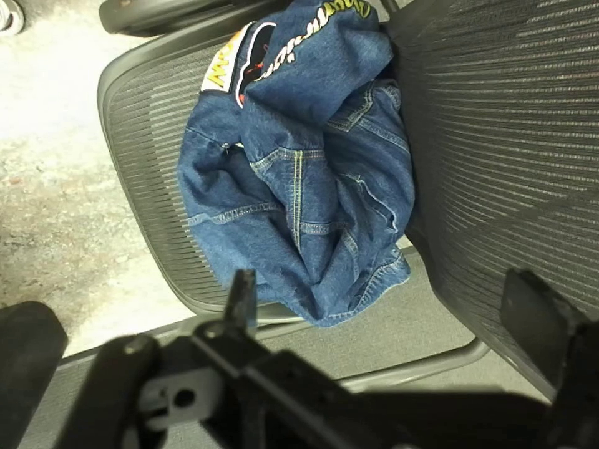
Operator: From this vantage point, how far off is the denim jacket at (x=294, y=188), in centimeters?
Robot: 58.3 cm
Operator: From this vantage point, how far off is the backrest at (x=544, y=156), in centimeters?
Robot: 40.9 cm
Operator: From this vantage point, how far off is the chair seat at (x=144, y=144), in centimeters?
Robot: 75.7 cm
